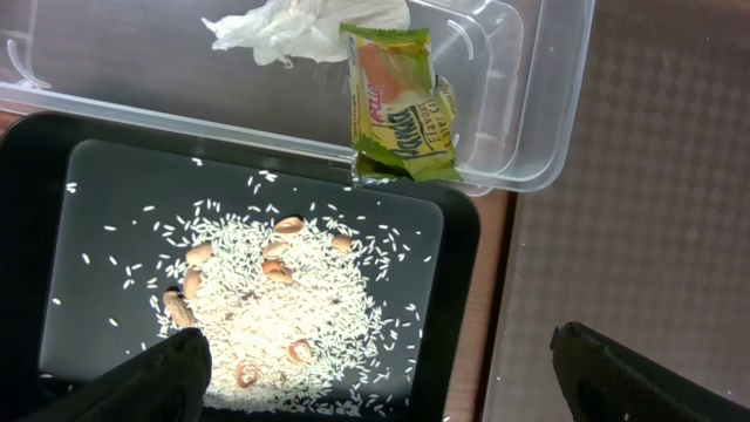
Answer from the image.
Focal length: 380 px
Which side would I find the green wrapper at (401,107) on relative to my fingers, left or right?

Right.

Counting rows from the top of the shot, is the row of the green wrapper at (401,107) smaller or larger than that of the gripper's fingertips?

Smaller.

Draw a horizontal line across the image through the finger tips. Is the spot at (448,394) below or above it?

Below.

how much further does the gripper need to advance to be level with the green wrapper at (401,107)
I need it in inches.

4.5 in.

